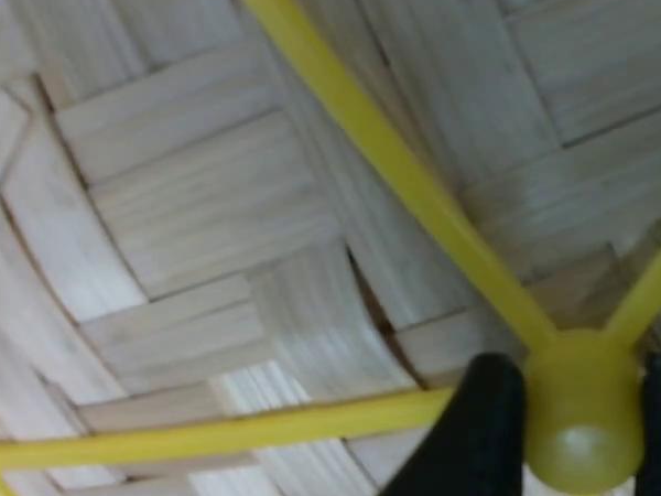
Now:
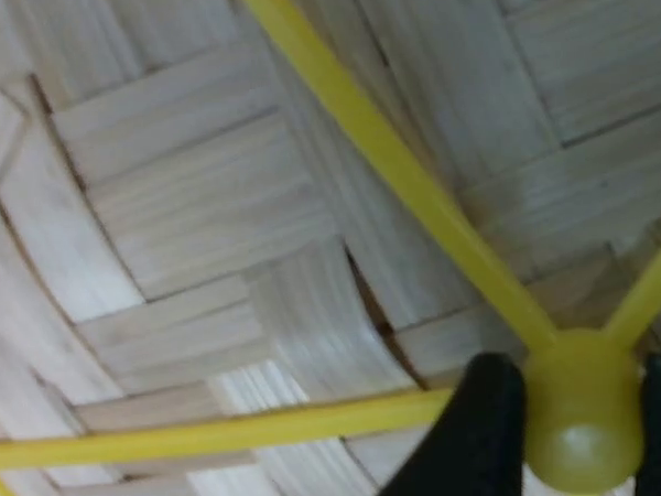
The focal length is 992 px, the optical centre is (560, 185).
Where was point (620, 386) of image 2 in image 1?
on the gripper
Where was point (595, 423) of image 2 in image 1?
moved
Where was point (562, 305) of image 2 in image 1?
moved
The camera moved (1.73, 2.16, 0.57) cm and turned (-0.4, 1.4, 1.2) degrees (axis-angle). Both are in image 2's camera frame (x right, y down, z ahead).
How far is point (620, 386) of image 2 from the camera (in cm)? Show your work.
Match in image 1: it moves with the camera, so can't triangulate
Estimated depth ~ 11.0 cm
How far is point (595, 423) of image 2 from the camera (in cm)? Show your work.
Match in image 1: it moved, so can't triangulate
Estimated depth ~ 10.7 cm
